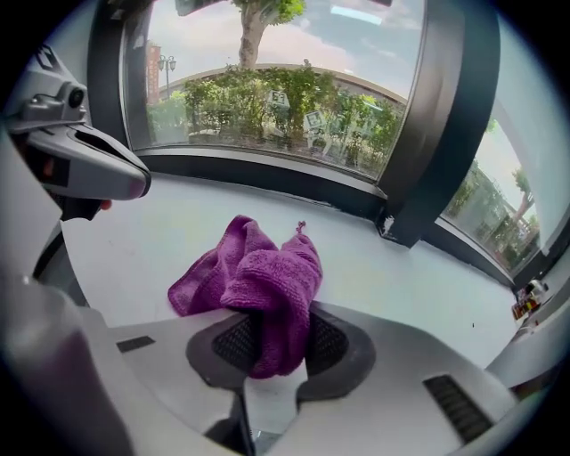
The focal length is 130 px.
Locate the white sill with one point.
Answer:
(419,266)

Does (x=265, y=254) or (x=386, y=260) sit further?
(x=386, y=260)

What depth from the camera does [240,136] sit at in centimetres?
27.6

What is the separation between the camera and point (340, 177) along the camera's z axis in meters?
0.24

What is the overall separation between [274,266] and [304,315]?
35mm

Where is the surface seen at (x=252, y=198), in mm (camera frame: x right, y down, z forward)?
(-58, -59, 234)

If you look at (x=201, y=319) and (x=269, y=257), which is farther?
(x=269, y=257)

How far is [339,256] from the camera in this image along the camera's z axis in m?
0.17

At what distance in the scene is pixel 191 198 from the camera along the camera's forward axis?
217 mm

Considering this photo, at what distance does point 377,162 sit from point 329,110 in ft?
0.48

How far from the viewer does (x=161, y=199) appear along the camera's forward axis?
0.678 ft

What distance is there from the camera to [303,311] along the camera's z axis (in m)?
0.07

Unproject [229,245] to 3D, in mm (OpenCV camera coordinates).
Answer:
(-63, 16, 147)

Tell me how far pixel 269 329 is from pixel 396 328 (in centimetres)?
7.3

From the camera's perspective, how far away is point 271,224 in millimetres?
194

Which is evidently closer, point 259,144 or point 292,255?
point 292,255

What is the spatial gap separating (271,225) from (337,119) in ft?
0.82

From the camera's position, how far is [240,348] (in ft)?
0.21

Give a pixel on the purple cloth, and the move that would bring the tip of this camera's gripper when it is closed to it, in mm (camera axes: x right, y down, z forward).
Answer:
(253, 266), offset (-13, -31, -24)
